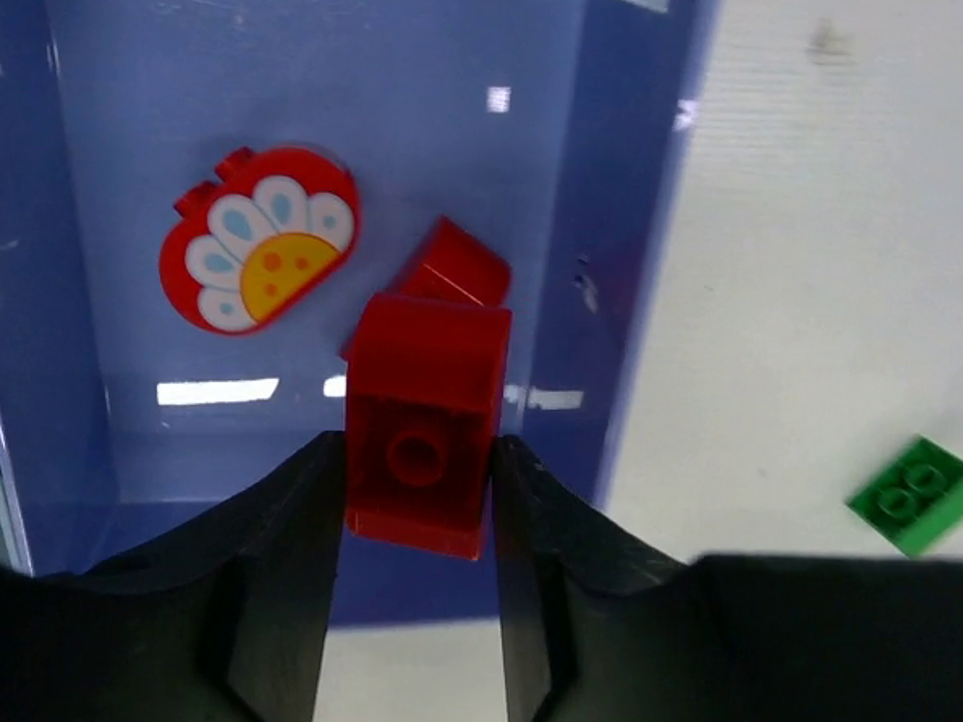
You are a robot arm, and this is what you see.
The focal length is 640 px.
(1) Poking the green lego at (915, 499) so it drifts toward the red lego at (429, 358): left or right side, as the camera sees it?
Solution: Right.
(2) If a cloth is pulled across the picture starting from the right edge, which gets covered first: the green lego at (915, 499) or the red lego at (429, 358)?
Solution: The green lego.
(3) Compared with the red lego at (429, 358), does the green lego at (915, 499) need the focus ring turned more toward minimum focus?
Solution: No.
